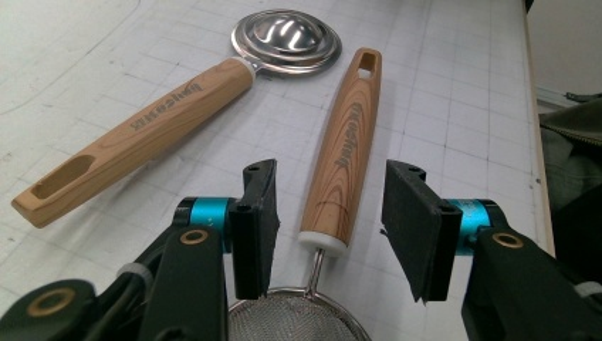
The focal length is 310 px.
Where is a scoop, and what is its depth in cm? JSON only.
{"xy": [287, 44], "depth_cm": 19.5}
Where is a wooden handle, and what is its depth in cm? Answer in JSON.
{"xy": [151, 131], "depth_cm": 13.6}
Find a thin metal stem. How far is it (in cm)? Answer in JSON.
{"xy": [313, 284], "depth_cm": 12.2}
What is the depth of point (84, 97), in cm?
17.4
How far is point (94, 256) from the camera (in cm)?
12.8
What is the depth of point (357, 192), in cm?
13.6
